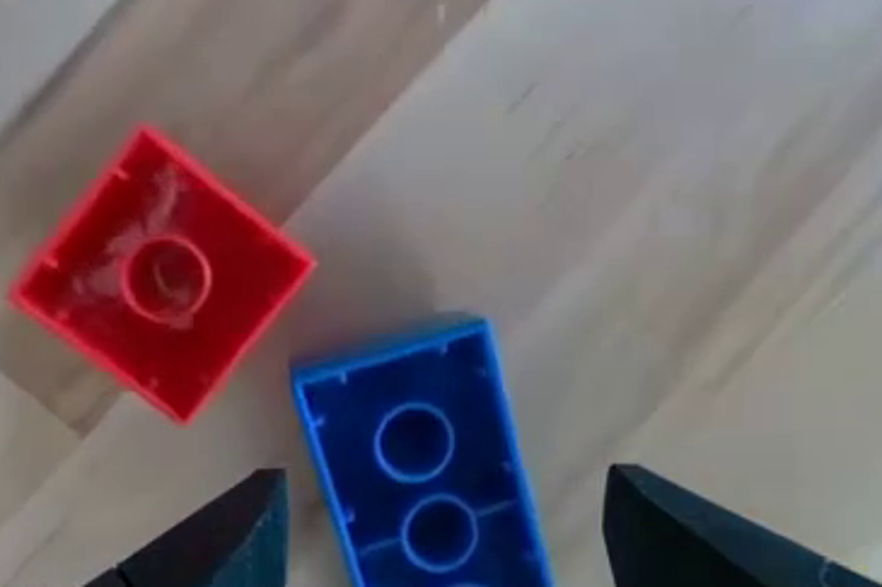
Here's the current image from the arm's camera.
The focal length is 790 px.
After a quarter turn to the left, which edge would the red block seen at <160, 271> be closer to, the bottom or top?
bottom
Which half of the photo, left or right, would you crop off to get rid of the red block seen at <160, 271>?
left
